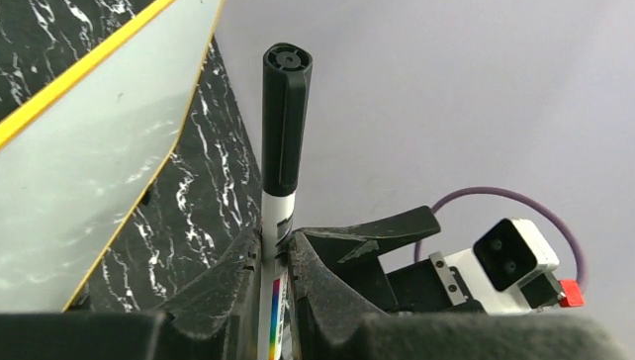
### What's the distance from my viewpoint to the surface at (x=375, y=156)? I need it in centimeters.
77.3

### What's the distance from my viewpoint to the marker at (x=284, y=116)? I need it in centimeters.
10.4

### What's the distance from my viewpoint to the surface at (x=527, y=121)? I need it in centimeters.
68.7

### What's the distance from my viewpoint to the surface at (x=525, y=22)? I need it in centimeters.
67.0

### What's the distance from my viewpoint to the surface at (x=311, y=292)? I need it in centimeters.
8.8

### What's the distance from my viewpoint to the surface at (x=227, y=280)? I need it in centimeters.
9.4

